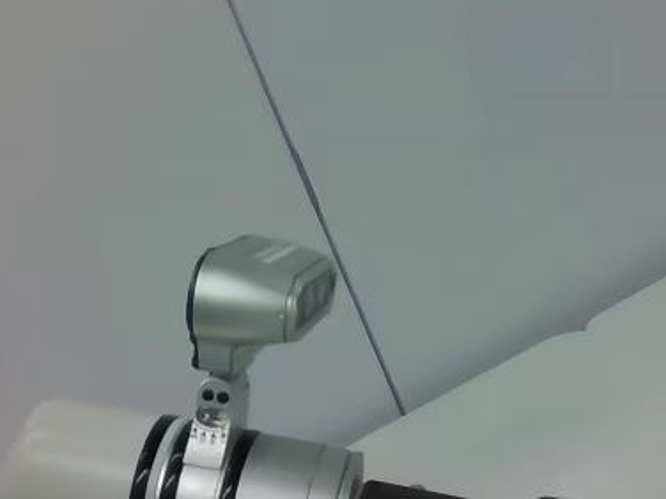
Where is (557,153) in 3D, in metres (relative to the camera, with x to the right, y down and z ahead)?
(0.182, -0.079, 0.872)

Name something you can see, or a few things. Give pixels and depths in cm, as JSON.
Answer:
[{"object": "pale wall", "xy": [470, 34], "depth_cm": 83.5}]

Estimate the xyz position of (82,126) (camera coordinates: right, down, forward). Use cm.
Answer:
(-17.5, -8.6, 75.0)

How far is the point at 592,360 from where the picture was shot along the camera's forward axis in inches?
30.99

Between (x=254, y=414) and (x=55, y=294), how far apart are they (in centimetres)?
17.6

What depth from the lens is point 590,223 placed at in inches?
35.02

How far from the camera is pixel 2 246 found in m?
0.744

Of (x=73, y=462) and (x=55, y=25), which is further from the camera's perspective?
(x=55, y=25)

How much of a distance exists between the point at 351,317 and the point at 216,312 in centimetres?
42.4

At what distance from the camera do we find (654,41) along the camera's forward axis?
2.914ft

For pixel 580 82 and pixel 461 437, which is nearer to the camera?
pixel 461 437

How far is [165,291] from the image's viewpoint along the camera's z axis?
78.4cm

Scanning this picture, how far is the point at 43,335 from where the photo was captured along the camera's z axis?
29.97 inches

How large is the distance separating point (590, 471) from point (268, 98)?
350 millimetres

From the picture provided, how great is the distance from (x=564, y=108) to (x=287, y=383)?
1.029ft

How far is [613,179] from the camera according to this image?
0.892m

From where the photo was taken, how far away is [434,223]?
84.6 centimetres

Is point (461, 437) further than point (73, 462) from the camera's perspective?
Yes
